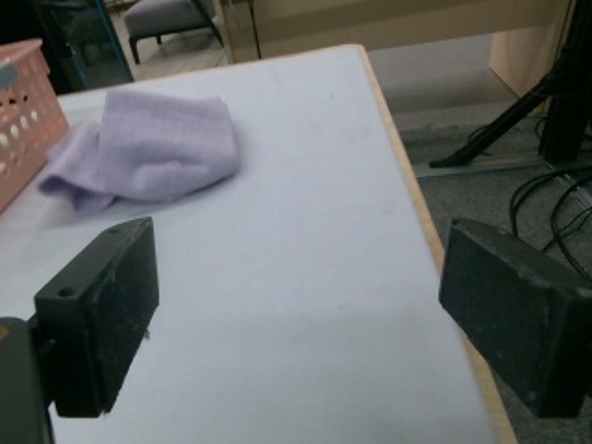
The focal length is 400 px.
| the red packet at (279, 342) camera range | no red packet in this image |
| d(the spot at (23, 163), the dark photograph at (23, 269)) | not visible |
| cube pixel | not in frame |
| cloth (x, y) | (156, 150) |
